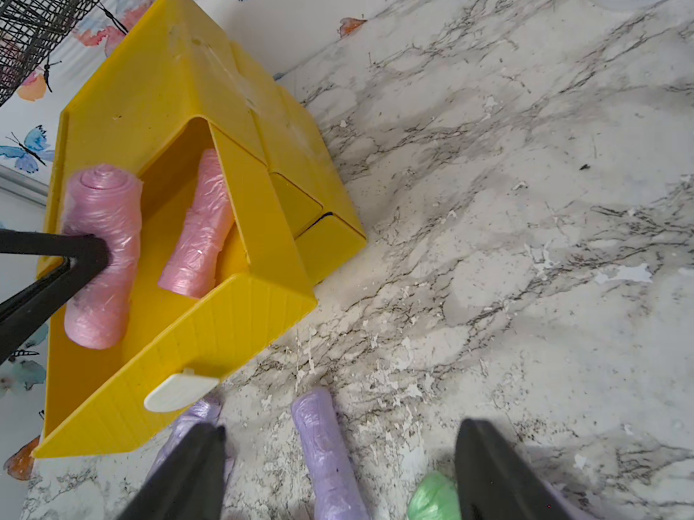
Which way do you tap the pink roll at (102, 190), right or left in this view, to open the gap between it and the green roll at (434, 512)? Left.
In a horizontally mirrored copy of this shot, the green roll at (434, 512) sits on which side of the pink roll at (102, 190), right or left? Left.
